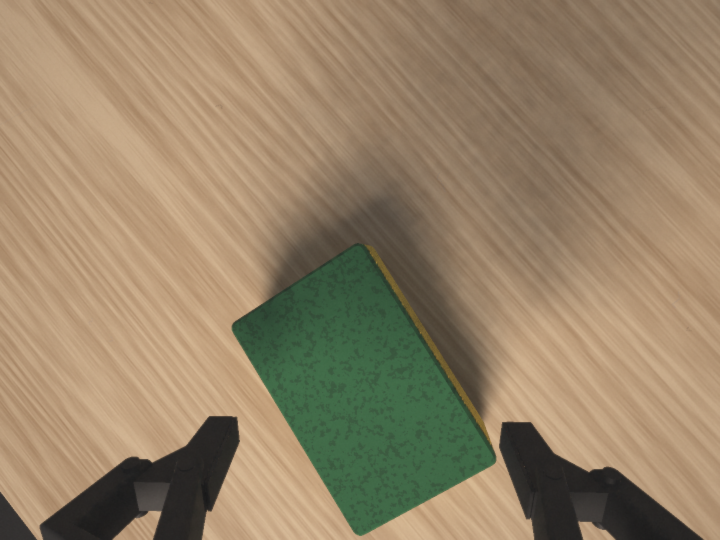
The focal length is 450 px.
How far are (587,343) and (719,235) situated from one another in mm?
64

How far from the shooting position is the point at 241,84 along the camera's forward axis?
0.20 m

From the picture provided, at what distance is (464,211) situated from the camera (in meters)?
0.19

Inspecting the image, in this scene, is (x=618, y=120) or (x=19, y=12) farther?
(x=19, y=12)

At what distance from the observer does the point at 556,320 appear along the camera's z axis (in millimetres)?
183

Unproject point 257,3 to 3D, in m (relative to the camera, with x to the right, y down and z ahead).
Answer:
(-0.045, -0.117, 0.196)

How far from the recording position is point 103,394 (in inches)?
8.36

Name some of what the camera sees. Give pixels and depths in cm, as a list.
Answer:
- sponge [365,389]: 16.0 cm

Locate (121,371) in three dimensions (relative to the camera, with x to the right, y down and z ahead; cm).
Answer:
(-11.2, 4.8, 21.1)

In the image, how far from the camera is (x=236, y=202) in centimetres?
20.0

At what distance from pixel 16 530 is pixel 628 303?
1323 mm

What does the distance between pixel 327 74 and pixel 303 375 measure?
12.6cm

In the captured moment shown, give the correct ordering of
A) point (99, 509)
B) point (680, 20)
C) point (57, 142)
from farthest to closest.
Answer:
point (57, 142), point (680, 20), point (99, 509)

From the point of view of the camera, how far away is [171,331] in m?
0.21

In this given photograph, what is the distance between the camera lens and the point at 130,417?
0.21 meters

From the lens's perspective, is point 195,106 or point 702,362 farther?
point 195,106

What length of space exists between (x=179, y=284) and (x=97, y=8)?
0.13 metres

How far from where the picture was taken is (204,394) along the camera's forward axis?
8.08 inches
